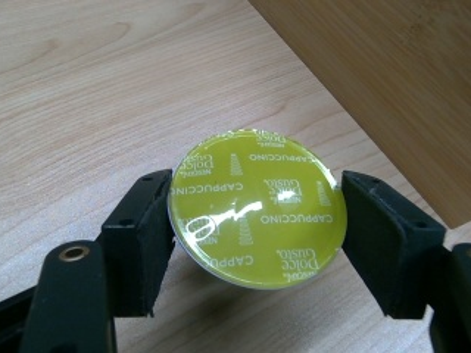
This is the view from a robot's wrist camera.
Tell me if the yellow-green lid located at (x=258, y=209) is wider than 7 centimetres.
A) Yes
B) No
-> B) No
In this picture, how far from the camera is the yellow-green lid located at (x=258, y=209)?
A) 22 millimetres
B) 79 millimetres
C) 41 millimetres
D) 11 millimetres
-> B) 79 millimetres
